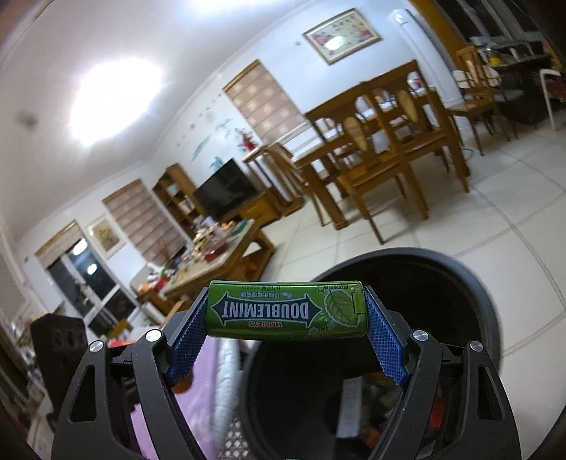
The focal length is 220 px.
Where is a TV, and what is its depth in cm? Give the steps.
Location: (229, 187)
Opposite edges: (211, 175), (237, 208)
Apparent size = sqrt((237 - 211)**2 + (208 - 175)**2) = 42 px
Real size ~ 75.5 cm
Distance from the camera = focal length * real size / apparent size = 220 * 75.5 / 42 = 395.5 cm
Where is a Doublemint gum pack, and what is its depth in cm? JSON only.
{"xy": [240, 310], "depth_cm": 10.4}
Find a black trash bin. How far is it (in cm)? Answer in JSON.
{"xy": [292, 382], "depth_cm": 30.8}
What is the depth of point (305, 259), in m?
2.015
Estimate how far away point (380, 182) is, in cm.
131.8
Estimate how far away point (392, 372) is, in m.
0.070
